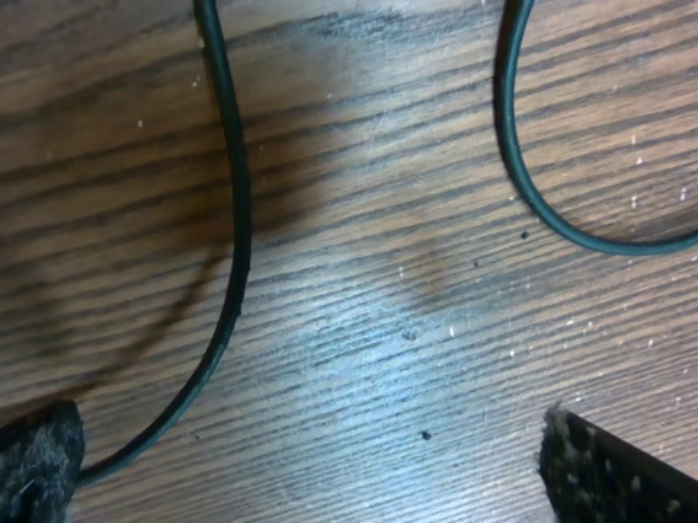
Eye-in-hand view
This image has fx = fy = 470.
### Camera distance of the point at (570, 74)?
I'd say 4.1 inches.

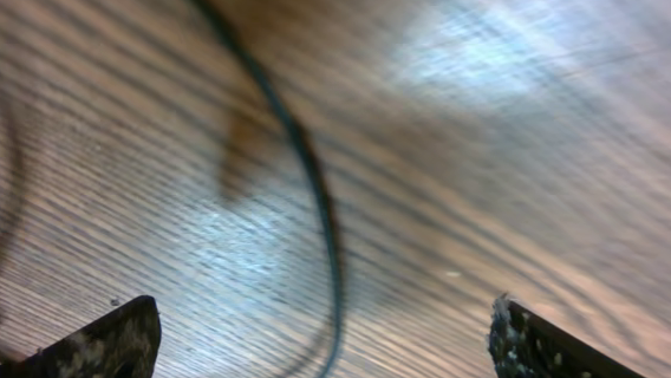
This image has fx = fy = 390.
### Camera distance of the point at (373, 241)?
I'd say 4.6 inches.

